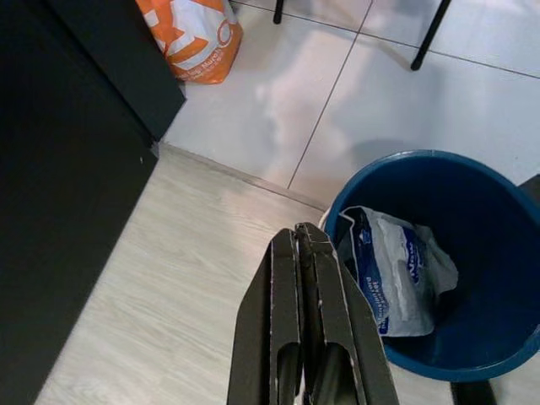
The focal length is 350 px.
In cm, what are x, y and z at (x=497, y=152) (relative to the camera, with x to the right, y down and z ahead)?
(51.6, -11.7, 79.8)

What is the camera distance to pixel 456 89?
858mm

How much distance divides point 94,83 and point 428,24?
2.776ft

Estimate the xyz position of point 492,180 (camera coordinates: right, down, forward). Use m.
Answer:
(0.300, -0.031, 0.475)

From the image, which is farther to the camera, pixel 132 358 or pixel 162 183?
pixel 162 183

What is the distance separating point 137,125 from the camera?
0.766m

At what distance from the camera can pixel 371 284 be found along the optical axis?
0.461 metres

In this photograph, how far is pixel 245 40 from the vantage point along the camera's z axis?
968mm

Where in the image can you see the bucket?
[472, 252]

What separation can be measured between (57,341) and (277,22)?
3.140ft

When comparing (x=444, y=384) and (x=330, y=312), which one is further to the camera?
(x=444, y=384)

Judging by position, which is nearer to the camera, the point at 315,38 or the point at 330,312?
the point at 330,312

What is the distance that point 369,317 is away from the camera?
0.074 meters

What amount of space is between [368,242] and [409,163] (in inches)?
5.19

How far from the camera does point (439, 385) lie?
0.656 metres

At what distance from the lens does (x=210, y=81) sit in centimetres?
91.5

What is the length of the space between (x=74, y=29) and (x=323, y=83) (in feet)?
1.863

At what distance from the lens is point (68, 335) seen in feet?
2.435
